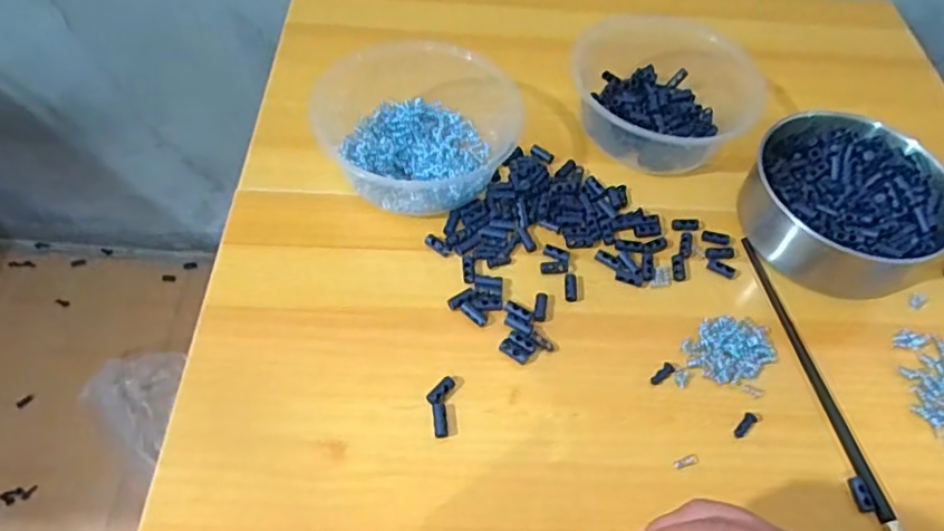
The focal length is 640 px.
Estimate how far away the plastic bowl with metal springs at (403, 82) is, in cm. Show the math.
Edge pixels: (309, 119), (524, 119)
Real size ~ 15.2 cm
Apparent size = 524 - 309 = 215 px
Distance from the camera = focal length * real size / apparent size = 640 * 15.2 / 215 = 45.2 cm
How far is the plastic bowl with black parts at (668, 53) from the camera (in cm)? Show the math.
Edge pixels: (577, 92), (767, 92)
Real size ~ 14.6 cm
Apparent size = 767 - 577 = 190 px
Distance from the camera = focal length * real size / apparent size = 640 * 14.6 / 190 = 49.2 cm
